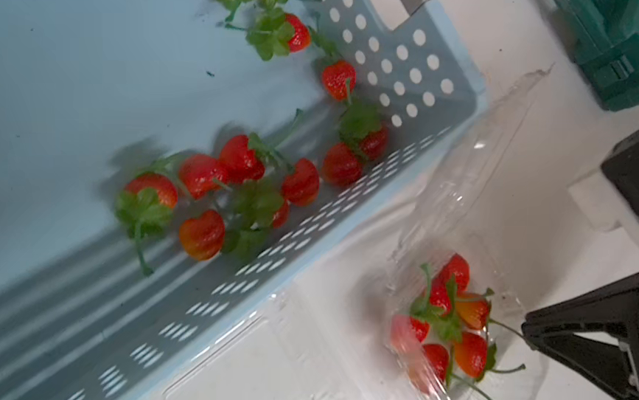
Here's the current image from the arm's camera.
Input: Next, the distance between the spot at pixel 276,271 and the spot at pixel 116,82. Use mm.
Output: I get 140 millimetres.
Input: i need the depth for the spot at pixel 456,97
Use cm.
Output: The camera is 27 centimetres from the spot at pixel 456,97.
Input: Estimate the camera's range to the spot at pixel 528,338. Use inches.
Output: I'd say 12 inches.
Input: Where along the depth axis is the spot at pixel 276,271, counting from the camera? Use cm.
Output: Around 20 centimetres.
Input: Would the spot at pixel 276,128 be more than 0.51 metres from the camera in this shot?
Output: No
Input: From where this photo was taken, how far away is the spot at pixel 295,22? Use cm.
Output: 30 centimetres, roughly.
